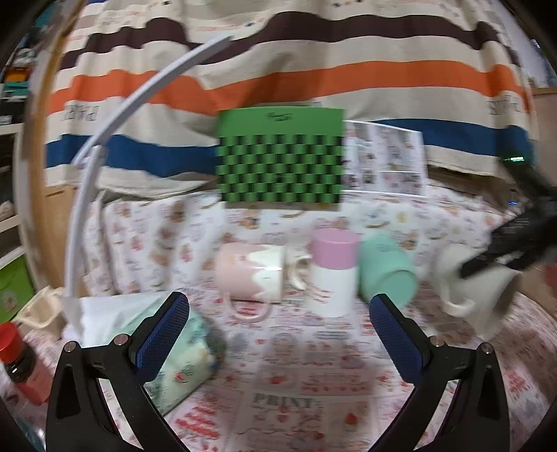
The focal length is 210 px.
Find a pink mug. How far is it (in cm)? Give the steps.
Position in the image: (249, 274)
Edge pixels: (215, 280), (283, 285)
Apparent span = sqrt((283 - 215)**2 + (285 - 280)**2) = 68 px
Physical span ~ 9.1 cm
Distance from the camera = focal length * physical span / apparent span = 210 * 9.1 / 68 = 28.1 cm
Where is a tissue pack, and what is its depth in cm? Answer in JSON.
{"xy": [181, 362], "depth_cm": 15.2}
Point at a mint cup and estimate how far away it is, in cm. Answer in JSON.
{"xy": [386, 271], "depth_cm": 24.4}
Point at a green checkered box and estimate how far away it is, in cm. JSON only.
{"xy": [280, 160], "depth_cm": 27.4}
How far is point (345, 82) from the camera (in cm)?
35.4
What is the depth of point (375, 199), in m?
0.319
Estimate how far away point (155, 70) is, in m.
0.242
